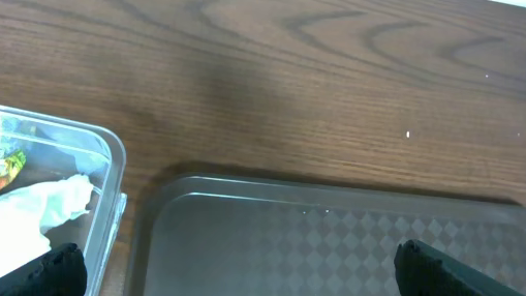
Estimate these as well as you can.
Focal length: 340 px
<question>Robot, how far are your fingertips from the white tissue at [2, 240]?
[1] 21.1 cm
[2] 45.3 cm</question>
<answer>1</answer>
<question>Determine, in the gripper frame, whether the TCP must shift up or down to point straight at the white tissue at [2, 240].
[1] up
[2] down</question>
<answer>2</answer>
